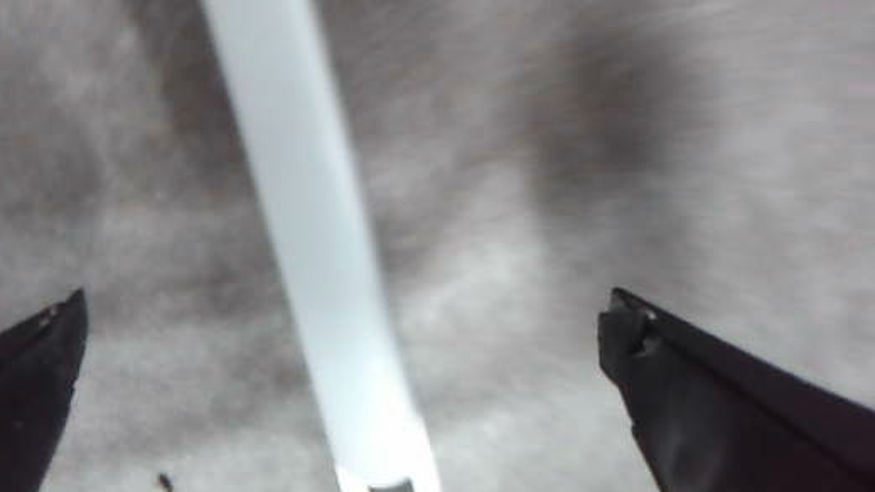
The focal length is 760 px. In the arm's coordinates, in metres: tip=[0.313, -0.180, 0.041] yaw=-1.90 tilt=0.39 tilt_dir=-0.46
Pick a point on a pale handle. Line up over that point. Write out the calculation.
Pale handle: pixel (284, 162)
Going straight down, the gripper lands at: (343, 302)
Offset right in the picture ≈ -0.012 m
Offset up in the picture ≈ 0.028 m
Picture right, in the arm's axes = (cos(yaw), sin(yaw)) = (cos(-1.90), sin(-1.90)) = (-0.323, -0.946)
Picture up, in the arm's axes = (-sin(yaw), cos(yaw)) = (0.946, -0.323)
Move = offset right · picture right + offset up · picture up = -0.012 · (-0.323, -0.946) + 0.028 · (0.946, -0.323) = (0.030, 0.002) m
Goal = tip + move = (0.313, -0.180) + (0.030, 0.002) = (0.343, -0.178) m
Length of the move = √(0.030² + 0.002²) = 0.030 m
Already lined up (within 0.02 m)? 0.030 ≥ 0.02, so no
